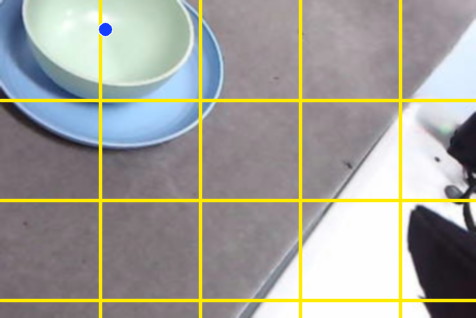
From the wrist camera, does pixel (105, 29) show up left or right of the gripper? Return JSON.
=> {"value": "left"}
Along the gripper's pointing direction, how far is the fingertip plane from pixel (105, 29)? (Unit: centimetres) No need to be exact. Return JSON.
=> {"value_cm": 40}
